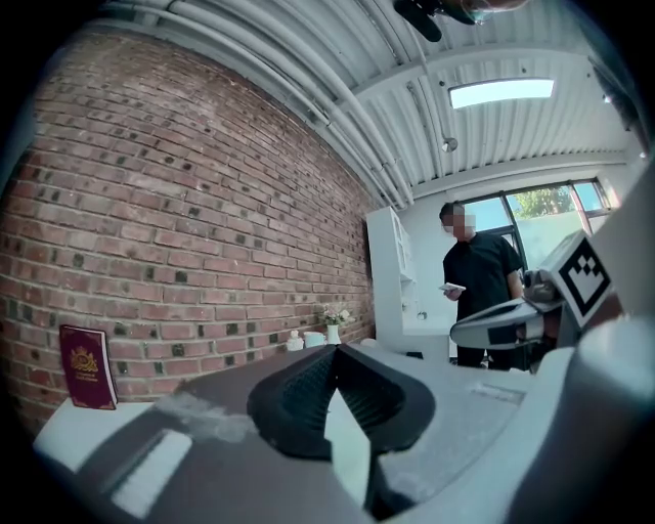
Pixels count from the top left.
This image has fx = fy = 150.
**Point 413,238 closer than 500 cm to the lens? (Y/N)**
Y

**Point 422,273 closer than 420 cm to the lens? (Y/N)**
Y

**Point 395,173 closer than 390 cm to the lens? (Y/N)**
Y

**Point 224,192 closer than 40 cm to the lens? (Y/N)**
N

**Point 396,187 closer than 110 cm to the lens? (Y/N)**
N

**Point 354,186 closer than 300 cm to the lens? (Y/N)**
Y

